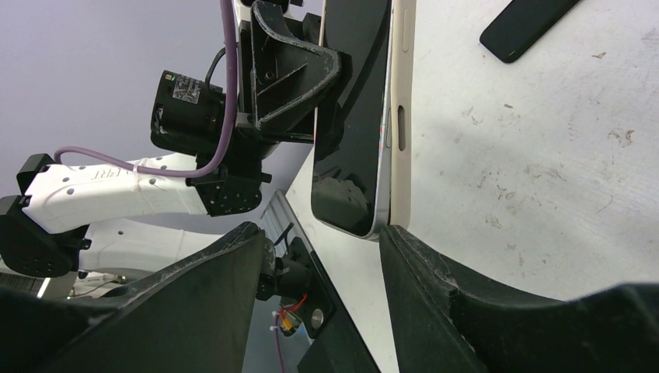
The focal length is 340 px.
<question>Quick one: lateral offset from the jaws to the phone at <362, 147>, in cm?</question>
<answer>right 1.9</answer>
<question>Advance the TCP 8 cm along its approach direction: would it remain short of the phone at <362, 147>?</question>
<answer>No.</answer>
